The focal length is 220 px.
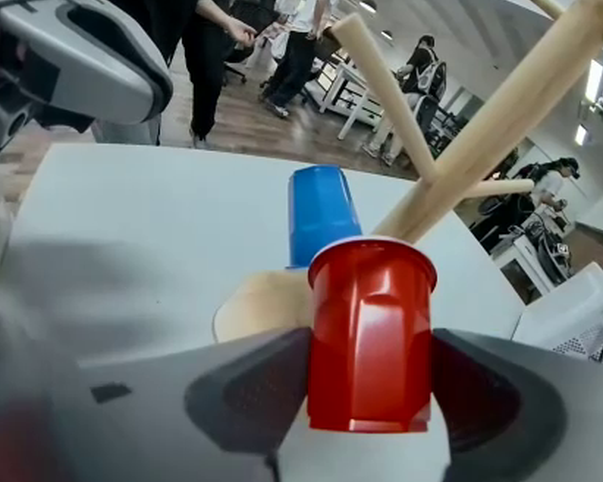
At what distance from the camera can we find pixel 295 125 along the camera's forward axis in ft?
7.571

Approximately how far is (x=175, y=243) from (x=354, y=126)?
342.4cm

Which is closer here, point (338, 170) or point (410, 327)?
point (410, 327)

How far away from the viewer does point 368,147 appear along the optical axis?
8.900 feet

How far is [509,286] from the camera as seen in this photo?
48.9cm

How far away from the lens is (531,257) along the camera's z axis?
2.614ft

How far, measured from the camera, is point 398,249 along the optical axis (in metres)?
0.107

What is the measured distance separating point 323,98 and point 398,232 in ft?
11.016

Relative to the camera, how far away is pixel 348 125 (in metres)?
2.304

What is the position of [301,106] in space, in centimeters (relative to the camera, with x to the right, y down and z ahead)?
(-8.4, -182.7, 274.9)

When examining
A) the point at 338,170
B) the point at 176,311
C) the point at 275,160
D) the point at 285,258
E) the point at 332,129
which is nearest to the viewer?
the point at 338,170

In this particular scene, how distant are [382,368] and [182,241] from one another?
248 mm

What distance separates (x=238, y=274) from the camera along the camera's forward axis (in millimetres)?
260

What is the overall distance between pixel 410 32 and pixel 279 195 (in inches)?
218.46

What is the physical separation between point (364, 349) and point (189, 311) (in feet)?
0.607

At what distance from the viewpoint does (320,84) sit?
3.035 metres

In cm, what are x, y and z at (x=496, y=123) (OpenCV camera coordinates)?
(6.9, -4.3, 5.2)

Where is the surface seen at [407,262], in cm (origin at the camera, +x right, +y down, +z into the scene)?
(5.4, 1.3, 10.6)

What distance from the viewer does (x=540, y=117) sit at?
41mm

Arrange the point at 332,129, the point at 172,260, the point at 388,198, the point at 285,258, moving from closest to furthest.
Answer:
the point at 172,260 → the point at 285,258 → the point at 388,198 → the point at 332,129

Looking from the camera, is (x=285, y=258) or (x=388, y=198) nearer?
(x=285, y=258)

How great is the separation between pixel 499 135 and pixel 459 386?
0.348 feet

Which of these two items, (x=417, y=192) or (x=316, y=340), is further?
(x=316, y=340)
